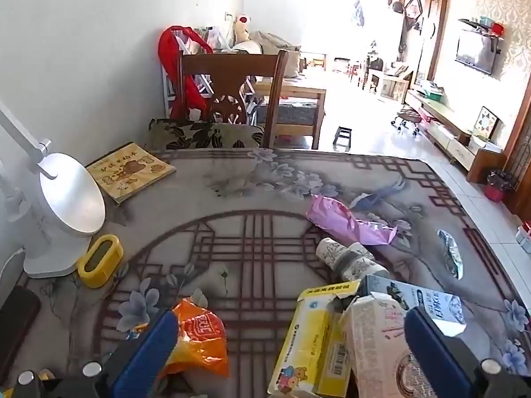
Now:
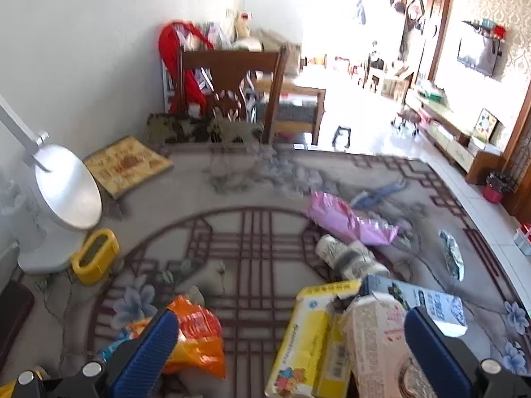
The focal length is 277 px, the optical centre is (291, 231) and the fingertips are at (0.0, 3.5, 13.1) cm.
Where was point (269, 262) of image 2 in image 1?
[270, 264]
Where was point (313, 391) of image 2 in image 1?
[314, 388]
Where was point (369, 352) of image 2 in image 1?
[368, 349]
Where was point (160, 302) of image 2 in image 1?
[165, 305]
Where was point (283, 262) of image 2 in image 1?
[284, 264]
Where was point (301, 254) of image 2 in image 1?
[302, 256]
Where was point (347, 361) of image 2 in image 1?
[347, 359]
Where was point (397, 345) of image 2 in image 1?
[395, 343]
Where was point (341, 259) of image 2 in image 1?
[341, 260]
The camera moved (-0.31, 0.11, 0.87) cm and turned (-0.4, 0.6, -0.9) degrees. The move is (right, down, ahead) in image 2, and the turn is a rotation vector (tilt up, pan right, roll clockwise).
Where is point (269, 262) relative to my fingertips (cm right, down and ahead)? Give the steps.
Same point in image 1: (270, 264)
Lens distortion: small
With the camera's turn undone = (270, 264) rotated by (0.4, -0.6, 0.9) degrees = (267, 262)
Shift in x = 267 − 269 = -2 px, too small to triangulate
Depth by eye ≈ 37.8 cm
Right of the camera = (x − centre x) × depth / focal length = (269 − 291) × 37.8 / 277 = -3.0 cm
Down from the camera = (y − centre y) × depth / focal length = (262 − 231) × 37.8 / 277 = 4.2 cm
Offset = (right, down, depth) − fingertips = (-3.0, 4.2, 37.8) − (0.0, 3.5, 13.1) = (-3.0, 0.7, 24.7) cm
Between the fingers? no
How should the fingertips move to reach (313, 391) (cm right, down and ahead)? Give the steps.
Same point in image 1: (314, 388)
Lens distortion: too large to triangulate
Depth by eye ≈ 21.6 cm
Right of the camera ≈ 1.9 cm
Down from the camera ≈ 14.2 cm
Offset = (right, down, depth) − fingertips = (1.9, 14.2, 21.6) − (0.0, 3.5, 13.1) = (1.9, 10.7, 8.5) cm
Between the fingers? no
